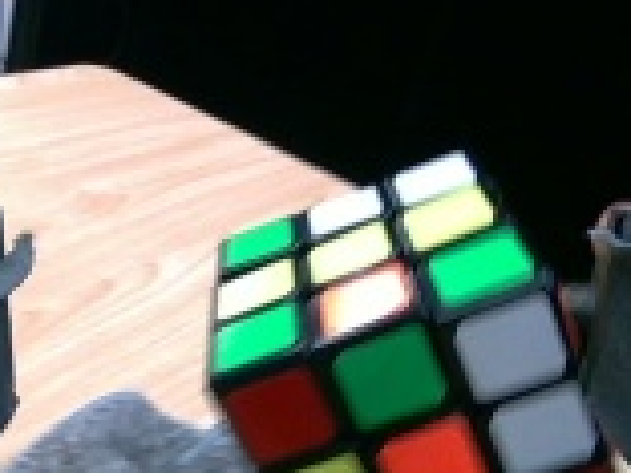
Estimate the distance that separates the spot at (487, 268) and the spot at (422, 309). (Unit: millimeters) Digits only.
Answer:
15
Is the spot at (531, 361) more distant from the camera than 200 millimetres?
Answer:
no
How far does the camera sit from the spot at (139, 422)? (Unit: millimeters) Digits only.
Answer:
276
